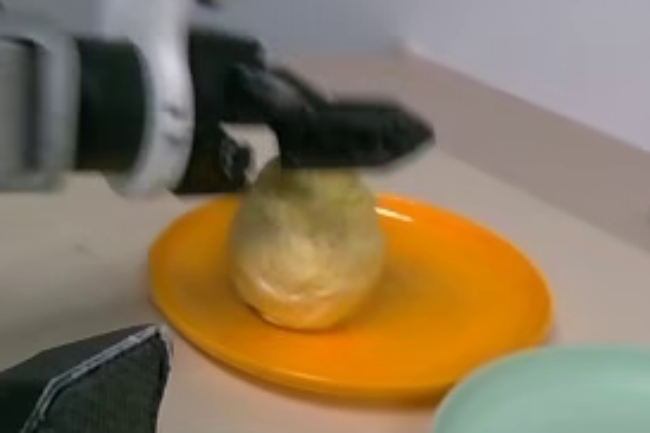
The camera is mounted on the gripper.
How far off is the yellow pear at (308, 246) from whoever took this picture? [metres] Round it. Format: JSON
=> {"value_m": 0.41}
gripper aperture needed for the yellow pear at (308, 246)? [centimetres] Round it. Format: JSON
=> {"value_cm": 7}
